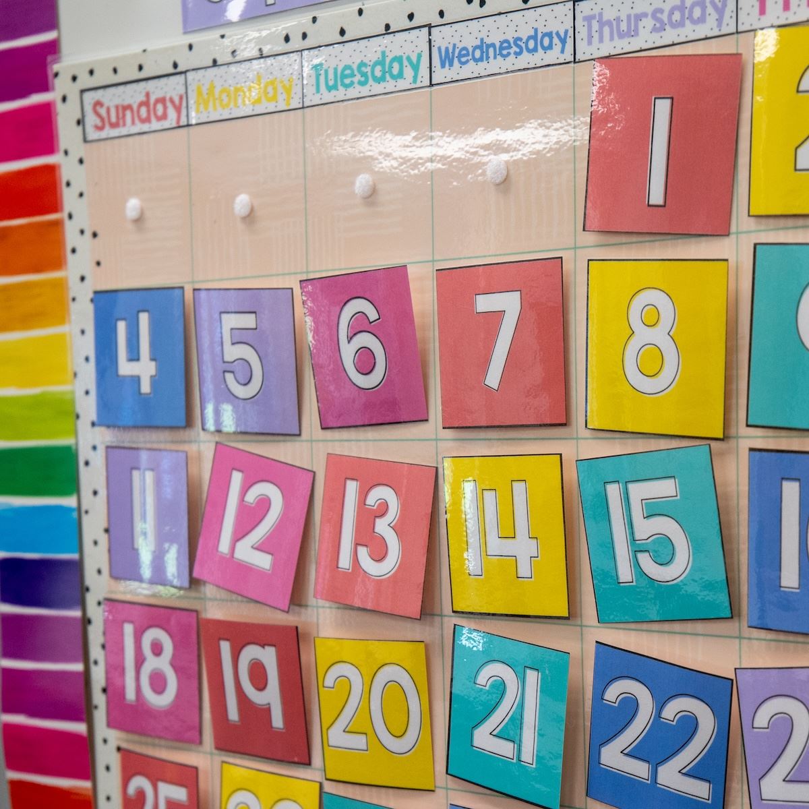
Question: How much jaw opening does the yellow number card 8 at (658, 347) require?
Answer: Around 6.9 centimeters.

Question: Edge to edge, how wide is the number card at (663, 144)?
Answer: Around 7.2 centimeters.

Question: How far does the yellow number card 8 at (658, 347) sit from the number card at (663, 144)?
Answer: Around 8.1 centimeters.

